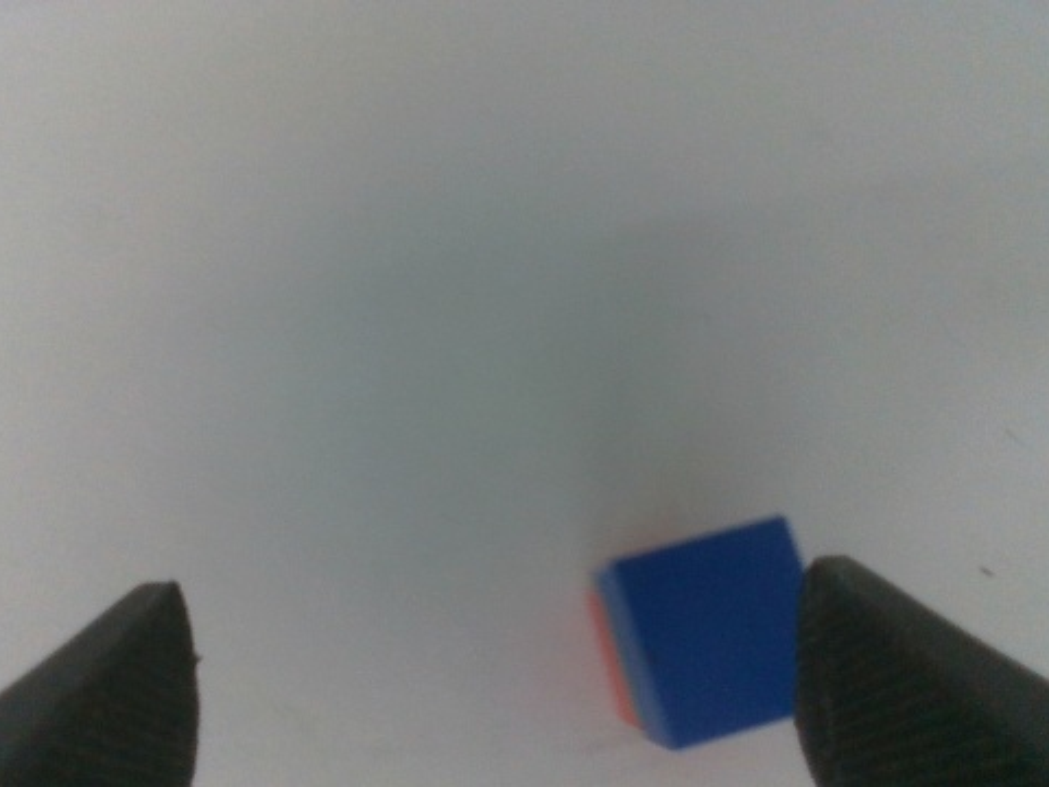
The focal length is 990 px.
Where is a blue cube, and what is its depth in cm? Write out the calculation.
Location: (698, 600)
Edges: (686, 543), (737, 731)
Span in pixels = sqrt((737 - 686)^2 + (731 - 543)^2) = 195 px
Real span ≈ 5.5 cm
Depth = focal length * real span / span in pixels = 990 * 5.5 / 195 = 27.9 cm
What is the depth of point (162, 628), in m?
0.106
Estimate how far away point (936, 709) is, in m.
0.088
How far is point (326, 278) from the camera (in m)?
0.446
